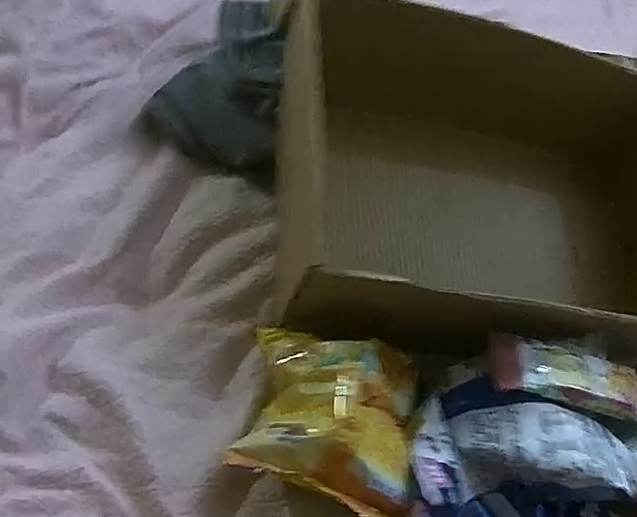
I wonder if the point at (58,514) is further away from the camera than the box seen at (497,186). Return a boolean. False
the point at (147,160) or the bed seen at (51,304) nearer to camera The bed seen at (51,304) is nearer.
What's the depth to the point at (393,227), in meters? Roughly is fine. About 0.37 m from the camera.
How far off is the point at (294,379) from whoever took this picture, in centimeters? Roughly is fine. Close to 25 cm.
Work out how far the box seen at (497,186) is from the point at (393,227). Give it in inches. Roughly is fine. Close to 4 in.
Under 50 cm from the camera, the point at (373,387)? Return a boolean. True
